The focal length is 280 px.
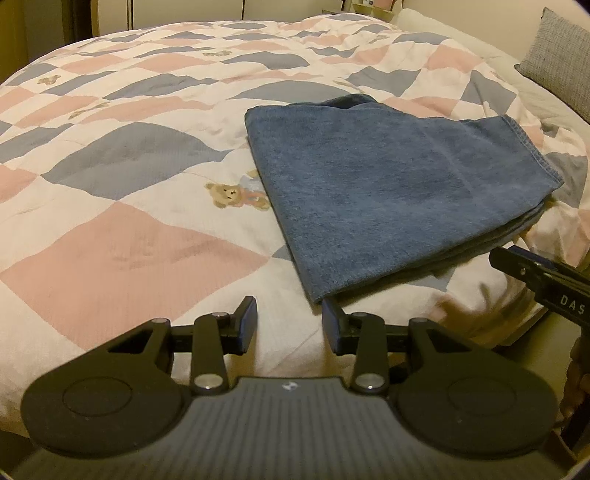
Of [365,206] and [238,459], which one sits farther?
[365,206]

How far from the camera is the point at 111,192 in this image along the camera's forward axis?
0.21 meters

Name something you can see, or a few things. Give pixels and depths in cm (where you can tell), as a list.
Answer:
- patchwork quilt (121, 259): 16.7 cm
- grey pillow (564, 63)
- blue denim garment (398, 192): 24.2 cm

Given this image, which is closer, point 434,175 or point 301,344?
point 301,344

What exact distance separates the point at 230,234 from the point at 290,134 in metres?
0.12

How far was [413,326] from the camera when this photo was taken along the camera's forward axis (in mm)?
87

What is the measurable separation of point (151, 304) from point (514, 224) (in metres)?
0.36

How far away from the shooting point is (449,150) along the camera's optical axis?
301 millimetres

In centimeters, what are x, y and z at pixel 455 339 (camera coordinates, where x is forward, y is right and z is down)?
(7.3, 5.3, 3.4)

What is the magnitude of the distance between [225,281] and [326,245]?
0.07 metres

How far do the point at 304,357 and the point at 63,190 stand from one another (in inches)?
10.49

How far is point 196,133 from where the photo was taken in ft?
0.91

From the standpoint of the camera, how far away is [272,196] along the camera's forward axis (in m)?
0.22

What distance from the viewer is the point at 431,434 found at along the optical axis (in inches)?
1.53

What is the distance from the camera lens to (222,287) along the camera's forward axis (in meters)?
0.17

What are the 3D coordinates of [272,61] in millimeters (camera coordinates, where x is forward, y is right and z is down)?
(533, -45, -394)

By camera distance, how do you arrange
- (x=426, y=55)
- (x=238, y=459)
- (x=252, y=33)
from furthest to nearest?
(x=252, y=33), (x=426, y=55), (x=238, y=459)

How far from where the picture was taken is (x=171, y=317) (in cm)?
14.9
